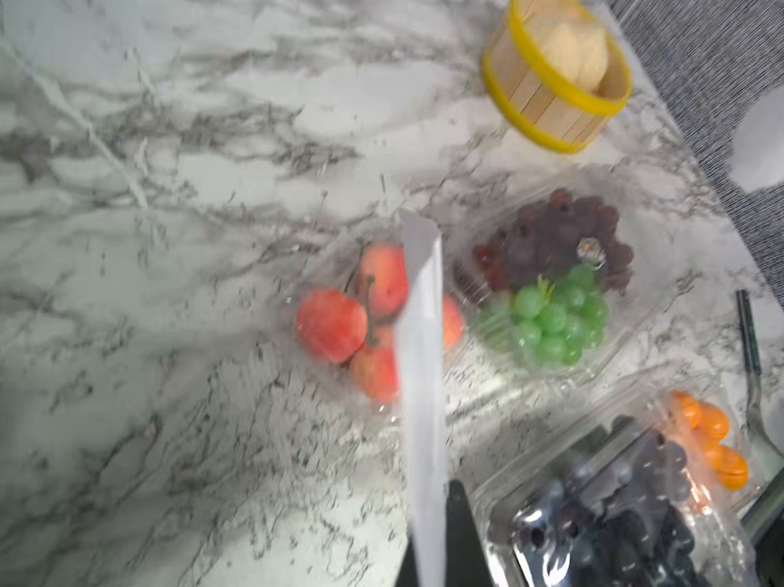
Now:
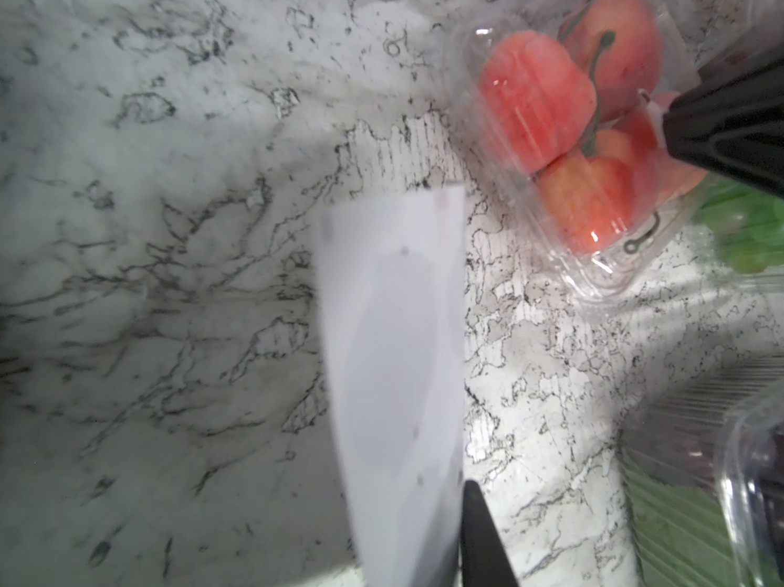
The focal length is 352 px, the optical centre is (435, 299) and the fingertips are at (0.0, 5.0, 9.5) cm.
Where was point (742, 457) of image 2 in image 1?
[481, 526]
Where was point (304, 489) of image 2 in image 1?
out of view
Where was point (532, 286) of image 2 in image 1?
[367, 428]
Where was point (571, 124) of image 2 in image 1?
[351, 336]
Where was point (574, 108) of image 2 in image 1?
[351, 327]
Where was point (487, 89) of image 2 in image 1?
[296, 328]
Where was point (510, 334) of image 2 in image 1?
[354, 470]
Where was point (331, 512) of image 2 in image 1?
out of view
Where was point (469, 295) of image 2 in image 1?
[318, 450]
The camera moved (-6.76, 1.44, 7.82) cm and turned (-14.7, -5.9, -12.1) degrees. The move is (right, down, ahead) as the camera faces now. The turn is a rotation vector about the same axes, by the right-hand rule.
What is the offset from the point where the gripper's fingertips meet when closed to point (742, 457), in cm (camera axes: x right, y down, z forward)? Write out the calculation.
Match in image 1: (481, 526)
Lens distortion: small
Without the rotation = (481, 526) rotated by (14.7, 5.9, 12.1) degrees = (476, 424)
Disparity in x = 476 − 742 = -266 px
Pixels from centre = 476 − 435 = 41 px
Depth = (focal length × move right − pixels from centre × move ahead) ÷ disparity = (352 × (-6.76) − 41 × 7.82) ÷ (-266) = (-2379.52 − 320.62) ÷ (-266) = -2700.14 ÷ (-266) = 10.2 cm
Right of the camera ≈ 8.9 cm
Down from the camera ≈ 4.3 cm
From the fingertips = (right, down, depth) − fingertips = (8.9, 4.3, 10.2) − (0.0, 5.0, 9.5) = (8.9, -0.7, 0.7) cm
If I closed now, would that point be between the fingertips? no
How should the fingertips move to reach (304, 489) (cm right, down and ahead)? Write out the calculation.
Match in image 1: out of view, so can't triangulate
Depth ≈ 11.2 cm
Right of the camera ≈ -4.2 cm
Down from the camera ≈ 5.7 cm
From the fingertips = (right, down, depth) − fingertips = (-4.2, 5.7, 11.2) − (0.0, 5.0, 9.5) = (-4.2, 0.7, 1.7) cm
If I closed now, would that point be between the fingertips? maybe
